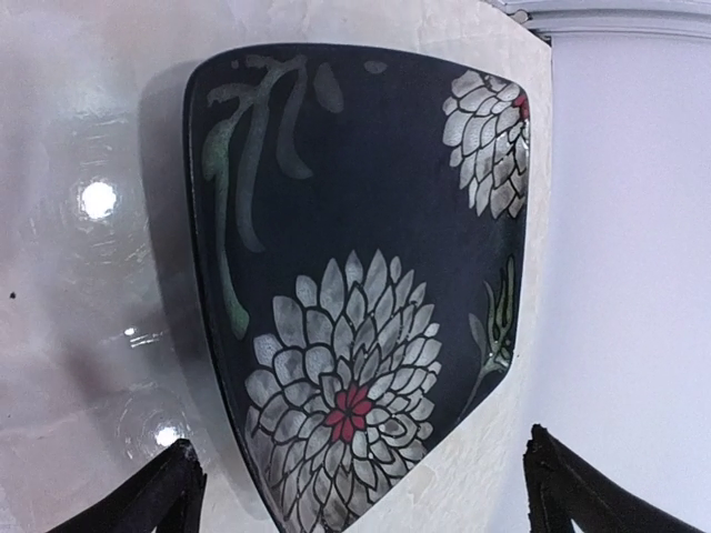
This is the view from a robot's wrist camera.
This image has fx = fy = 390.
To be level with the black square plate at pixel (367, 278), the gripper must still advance 2.9 in.
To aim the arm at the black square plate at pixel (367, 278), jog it 0.1 in to the right and 0.6 in up.
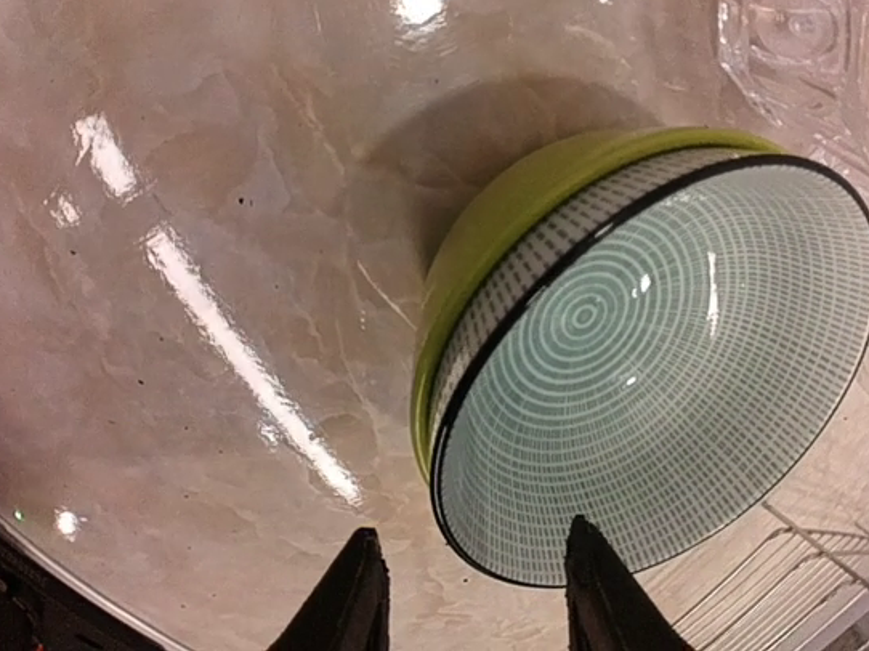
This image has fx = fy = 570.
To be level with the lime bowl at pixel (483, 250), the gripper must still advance 0.9 in.
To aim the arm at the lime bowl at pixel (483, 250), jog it 0.1 in to the right and 1.9 in up.
